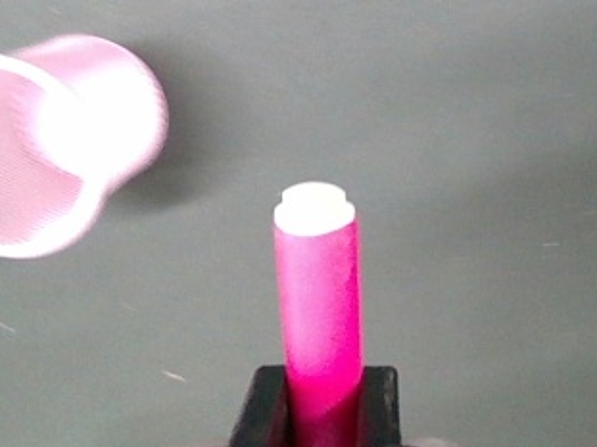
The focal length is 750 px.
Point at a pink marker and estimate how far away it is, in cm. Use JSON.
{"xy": [319, 317], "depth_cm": 14.0}
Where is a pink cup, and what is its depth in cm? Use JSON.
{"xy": [23, 150], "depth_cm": 40.5}
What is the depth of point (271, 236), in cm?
42.0
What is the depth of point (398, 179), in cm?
40.7
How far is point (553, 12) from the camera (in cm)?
37.7
